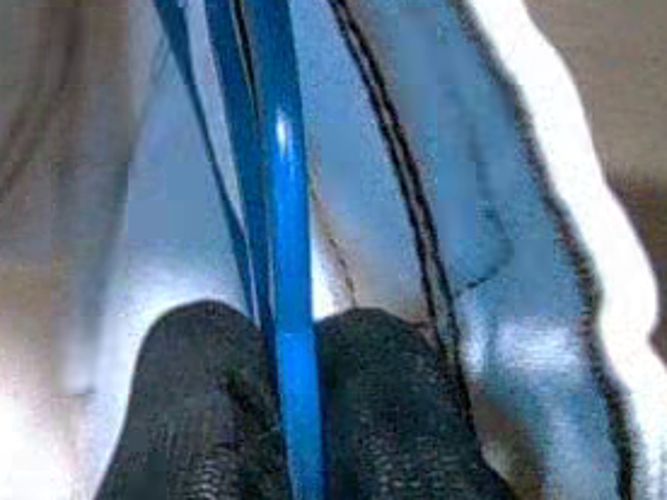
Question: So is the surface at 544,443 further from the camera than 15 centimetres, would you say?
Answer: no

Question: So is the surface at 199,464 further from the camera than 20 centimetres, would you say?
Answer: no

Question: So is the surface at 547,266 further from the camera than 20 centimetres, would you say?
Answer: no

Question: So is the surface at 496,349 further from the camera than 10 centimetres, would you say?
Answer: no

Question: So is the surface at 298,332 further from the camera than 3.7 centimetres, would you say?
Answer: yes

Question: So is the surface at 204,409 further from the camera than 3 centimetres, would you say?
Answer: yes

